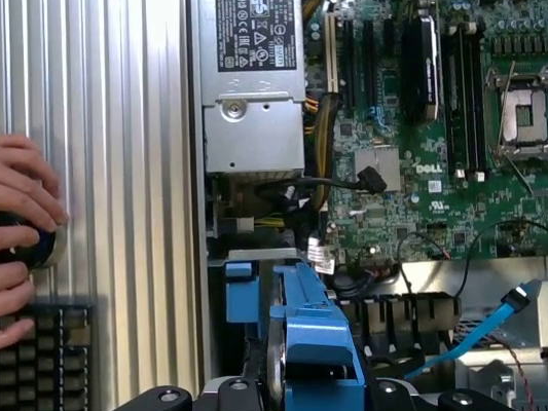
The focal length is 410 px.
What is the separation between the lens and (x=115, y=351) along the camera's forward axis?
0.421 m

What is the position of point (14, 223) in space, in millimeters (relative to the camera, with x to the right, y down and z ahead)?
(-238, 16, 366)

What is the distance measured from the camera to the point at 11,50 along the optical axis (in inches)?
16.60

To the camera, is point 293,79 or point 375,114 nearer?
point 293,79

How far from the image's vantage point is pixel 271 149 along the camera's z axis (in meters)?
0.259

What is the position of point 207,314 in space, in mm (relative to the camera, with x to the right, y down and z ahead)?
(-42, 68, 252)

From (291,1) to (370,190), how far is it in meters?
0.156

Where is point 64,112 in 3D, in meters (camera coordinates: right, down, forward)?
(-0.223, -0.099, 0.423)

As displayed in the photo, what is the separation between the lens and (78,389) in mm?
388

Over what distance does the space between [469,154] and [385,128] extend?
86 mm

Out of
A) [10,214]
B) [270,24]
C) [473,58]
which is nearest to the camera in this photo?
[270,24]

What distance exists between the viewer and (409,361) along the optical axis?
0.856 feet

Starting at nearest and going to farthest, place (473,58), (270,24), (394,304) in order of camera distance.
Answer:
(270,24), (394,304), (473,58)

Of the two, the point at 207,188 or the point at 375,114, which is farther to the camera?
the point at 375,114

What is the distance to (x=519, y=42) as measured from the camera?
409 millimetres

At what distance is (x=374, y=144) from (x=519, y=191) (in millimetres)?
158

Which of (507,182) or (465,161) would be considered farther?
(507,182)

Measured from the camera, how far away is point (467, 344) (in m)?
0.288

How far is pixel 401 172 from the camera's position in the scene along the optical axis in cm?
41.1

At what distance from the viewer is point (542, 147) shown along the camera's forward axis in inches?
16.20

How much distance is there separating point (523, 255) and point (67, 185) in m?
0.477

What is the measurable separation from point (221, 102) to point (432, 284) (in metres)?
0.302

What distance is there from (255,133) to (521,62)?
0.326m
